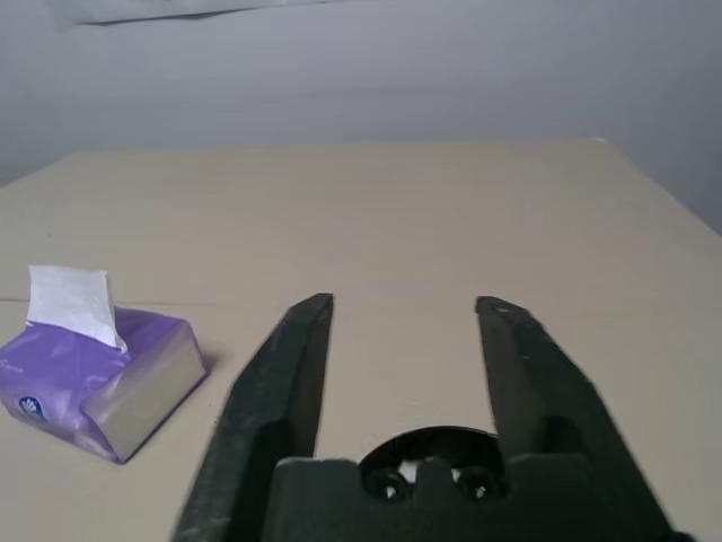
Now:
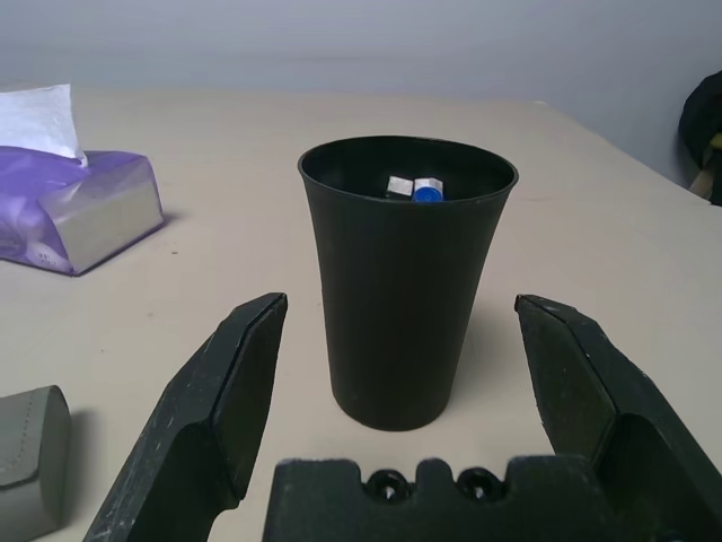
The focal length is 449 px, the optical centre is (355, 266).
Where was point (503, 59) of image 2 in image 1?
[551, 81]
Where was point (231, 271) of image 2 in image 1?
hidden
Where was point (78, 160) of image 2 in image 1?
[118, 348]
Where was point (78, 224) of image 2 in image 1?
[121, 415]
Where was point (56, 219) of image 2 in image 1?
[100, 418]
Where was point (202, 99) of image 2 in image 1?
[242, 162]
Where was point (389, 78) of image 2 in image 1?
[430, 109]
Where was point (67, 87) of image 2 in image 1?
[104, 276]
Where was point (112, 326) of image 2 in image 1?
out of view
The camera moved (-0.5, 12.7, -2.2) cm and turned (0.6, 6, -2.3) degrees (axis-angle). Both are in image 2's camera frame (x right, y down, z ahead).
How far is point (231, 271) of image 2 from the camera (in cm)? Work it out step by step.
Same point in image 1: hidden, so can't triangulate
Estimated depth: about 32.8 cm
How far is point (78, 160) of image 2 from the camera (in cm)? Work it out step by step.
Same point in image 1: (118, 348)
Lens distortion: small
With the camera's turn undone = (118, 348) rotated by (-0.6, -6, 2.3) degrees = (50, 347)
Disparity in y = 347 - 160 = 187 px
Pixels from centre = 347 - 266 = 81 px
Depth = (focal length * move down - pixels from centre * move ahead) / disparity = (449 * 12.7 - 81 * (-2.2)) / 187 = (5702.3 - (-178.2)) / 187 = 5880.5 / 187 = 31.4 cm
